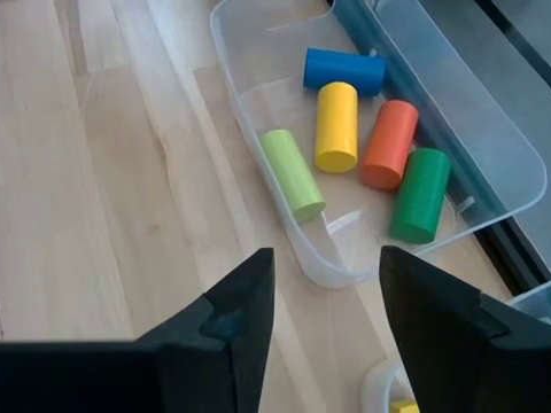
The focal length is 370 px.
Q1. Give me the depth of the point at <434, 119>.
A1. about 27.8 cm

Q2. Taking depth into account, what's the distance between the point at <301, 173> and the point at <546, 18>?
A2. about 207.4 cm

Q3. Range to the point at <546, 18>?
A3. about 166.6 cm

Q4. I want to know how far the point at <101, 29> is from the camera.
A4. about 33.9 cm

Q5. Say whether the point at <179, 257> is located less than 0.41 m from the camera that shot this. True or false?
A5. true

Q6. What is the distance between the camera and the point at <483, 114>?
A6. about 22.5 cm

